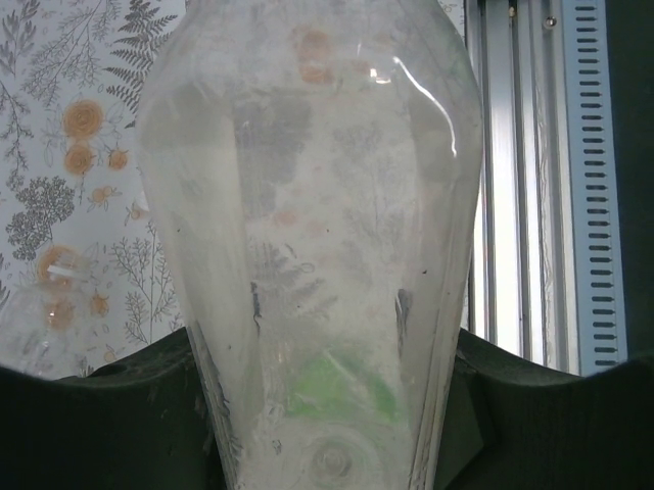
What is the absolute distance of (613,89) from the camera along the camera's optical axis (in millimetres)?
370

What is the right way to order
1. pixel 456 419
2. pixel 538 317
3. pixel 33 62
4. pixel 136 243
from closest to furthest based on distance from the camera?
pixel 456 419
pixel 538 317
pixel 136 243
pixel 33 62

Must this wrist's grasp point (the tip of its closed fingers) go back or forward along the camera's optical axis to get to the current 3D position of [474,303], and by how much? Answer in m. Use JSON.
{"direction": "forward", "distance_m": 0.202}

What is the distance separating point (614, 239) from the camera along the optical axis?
13.89 inches

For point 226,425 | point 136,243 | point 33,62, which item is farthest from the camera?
point 33,62

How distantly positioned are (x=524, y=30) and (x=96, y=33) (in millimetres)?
425

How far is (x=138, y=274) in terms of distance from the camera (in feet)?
1.211

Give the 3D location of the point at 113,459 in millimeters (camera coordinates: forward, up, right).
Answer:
(57, -31, -30)

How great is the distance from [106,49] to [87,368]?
31.2 cm

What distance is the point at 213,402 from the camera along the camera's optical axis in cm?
9.3

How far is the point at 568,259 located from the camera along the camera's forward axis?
1.157 ft

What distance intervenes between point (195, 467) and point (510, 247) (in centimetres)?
33.9

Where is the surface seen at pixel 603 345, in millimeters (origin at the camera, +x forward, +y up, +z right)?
(342, -86, 242)

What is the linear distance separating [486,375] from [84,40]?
0.488 metres

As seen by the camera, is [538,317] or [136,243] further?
[136,243]

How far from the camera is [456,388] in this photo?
7.5 cm

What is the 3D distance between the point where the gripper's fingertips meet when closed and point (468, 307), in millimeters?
241

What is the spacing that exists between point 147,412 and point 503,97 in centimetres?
40.5

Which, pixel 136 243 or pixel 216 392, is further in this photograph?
pixel 136 243

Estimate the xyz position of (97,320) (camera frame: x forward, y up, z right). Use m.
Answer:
(0.365, -0.068, -0.208)

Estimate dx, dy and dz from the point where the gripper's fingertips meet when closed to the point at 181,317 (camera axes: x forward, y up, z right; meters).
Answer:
(0.213, -0.047, -0.130)

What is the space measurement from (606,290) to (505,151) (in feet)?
0.496

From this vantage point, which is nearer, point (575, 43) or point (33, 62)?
point (575, 43)

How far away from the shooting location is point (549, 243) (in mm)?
355

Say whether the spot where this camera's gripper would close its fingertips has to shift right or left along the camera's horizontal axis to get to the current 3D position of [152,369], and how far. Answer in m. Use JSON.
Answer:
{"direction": "left", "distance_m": 0.034}

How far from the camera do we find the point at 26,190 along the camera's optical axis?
15.15 inches

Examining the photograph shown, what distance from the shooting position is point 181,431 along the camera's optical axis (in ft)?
0.242
